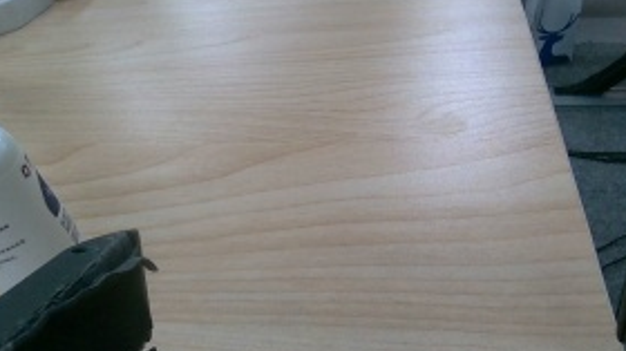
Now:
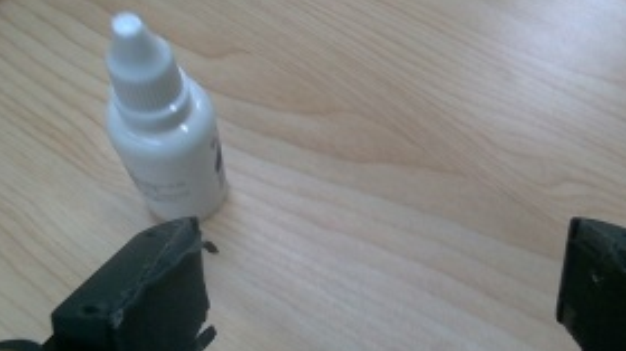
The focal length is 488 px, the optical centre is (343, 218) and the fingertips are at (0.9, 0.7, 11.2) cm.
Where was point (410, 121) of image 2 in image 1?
[264, 128]
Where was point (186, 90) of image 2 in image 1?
out of view
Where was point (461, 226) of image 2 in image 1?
[348, 180]
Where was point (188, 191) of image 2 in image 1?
[23, 238]
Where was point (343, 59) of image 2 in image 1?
[184, 113]
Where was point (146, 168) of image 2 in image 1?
out of view
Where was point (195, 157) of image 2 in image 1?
[3, 184]
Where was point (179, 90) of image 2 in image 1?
out of view
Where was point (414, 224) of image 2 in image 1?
[300, 198]
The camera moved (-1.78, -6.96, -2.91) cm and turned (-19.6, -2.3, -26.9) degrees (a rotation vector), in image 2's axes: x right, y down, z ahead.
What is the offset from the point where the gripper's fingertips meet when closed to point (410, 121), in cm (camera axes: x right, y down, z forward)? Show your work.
Match in image 1: (264, 128)
Lens distortion: small
Corrected for the turn = (264, 128) rotated by (19.6, 2.3, 26.9) degrees = (372, -84)
Shift in y = -84 - 121 = -205 px
Pixels from centre = -84 - 218 = -302 px
Depth = (focal length × move down - pixels from centre × move ahead) / shift = (488 × (-6.96) - (-302) × (-2.91)) / (-205) = (-3396.48 - 878.82) / (-205) = -4275.3 / (-205) = 20.9 cm
Right of the camera = (x - centre x) × depth / focal length = (410 - 343) × 20.9 / 488 = 2.9 cm
Down from the camera = (y - centre y) × depth / focal length = (121 - 218) × 20.9 / 488 = -4.2 cm
From the fingertips = (right, down, depth) - fingertips = (2.9, -4.2, 20.9) - (0.9, 0.7, 11.2) = (2.0, -4.9, 9.7) cm
Would the fingertips close on that exact spot? no
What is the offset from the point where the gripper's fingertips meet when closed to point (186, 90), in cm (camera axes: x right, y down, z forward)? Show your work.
Match in image 1: out of view, so can't triangulate
Estimated depth ≈ 13.0 cm
Right of the camera = (x - centre x) × depth / focal length = (186 - 343) × 13.0 / 488 = -4.2 cm
Down from the camera = (y - centre y) × depth / focal length = (90 - 218) × 13.0 / 488 = -3.4 cm
From the fingertips = (right, down, depth) - fingertips = (-4.2, -3.4, 13.0) - (0.9, 0.7, 11.2) = (-5.1, -4.1, 1.8) cm
Would the fingertips close on that exact spot? no
